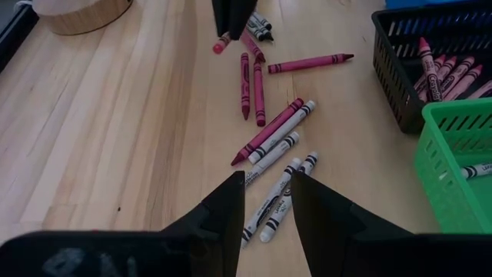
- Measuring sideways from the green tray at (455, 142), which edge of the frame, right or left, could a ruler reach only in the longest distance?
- Left
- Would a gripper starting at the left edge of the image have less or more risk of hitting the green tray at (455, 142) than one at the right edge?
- Less
